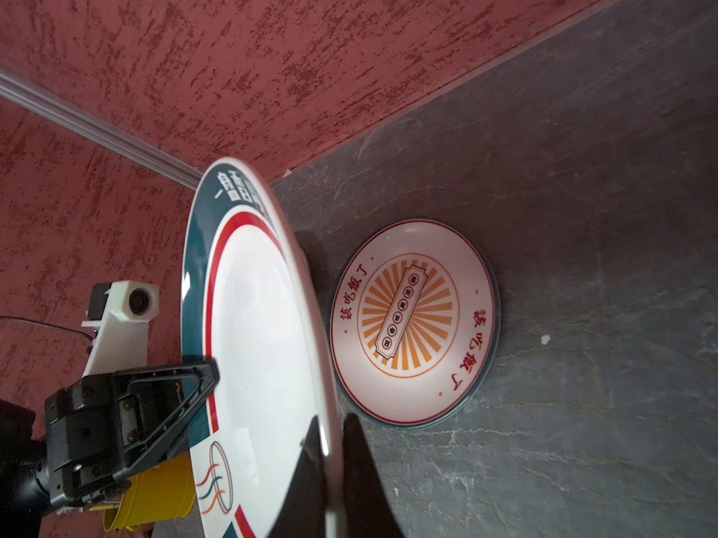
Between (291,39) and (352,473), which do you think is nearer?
(352,473)

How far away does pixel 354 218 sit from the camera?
43.9 centimetres

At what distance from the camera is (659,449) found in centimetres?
20.0

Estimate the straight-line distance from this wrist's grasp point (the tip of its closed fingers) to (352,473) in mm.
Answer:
26

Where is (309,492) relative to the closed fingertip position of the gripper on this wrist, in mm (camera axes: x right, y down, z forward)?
(0, -3, -30)

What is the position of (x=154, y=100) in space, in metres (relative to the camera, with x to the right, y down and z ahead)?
(-0.362, -0.280, 0.494)

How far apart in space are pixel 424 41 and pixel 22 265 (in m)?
0.736

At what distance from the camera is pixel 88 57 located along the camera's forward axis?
16.63 inches

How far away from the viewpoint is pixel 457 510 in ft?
0.839

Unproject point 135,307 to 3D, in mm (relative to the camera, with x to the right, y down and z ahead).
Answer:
(-190, 31, 240)

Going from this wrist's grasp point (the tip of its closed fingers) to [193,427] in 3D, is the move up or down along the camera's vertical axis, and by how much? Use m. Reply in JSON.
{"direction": "down", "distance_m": 0.058}

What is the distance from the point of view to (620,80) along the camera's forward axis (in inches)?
10.50

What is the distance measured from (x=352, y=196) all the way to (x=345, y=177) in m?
0.043

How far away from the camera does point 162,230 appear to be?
2.178ft

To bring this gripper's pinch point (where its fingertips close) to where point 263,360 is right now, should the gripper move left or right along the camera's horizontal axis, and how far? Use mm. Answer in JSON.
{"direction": "left", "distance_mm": 40}

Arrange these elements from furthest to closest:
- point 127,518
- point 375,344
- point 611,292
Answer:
point 127,518
point 375,344
point 611,292

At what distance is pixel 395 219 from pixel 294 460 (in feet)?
0.982

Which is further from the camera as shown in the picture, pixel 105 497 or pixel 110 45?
pixel 110 45

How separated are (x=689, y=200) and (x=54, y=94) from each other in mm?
882

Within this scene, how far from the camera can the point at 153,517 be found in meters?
0.463

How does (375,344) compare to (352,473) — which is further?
(375,344)

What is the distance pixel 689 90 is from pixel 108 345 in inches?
18.50

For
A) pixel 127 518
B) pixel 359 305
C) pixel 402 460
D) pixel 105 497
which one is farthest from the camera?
pixel 127 518

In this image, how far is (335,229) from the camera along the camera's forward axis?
1.513 ft

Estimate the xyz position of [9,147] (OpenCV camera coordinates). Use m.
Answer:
(-0.635, -0.207, 0.483)

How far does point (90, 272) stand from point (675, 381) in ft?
2.672

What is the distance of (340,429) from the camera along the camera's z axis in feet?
0.253
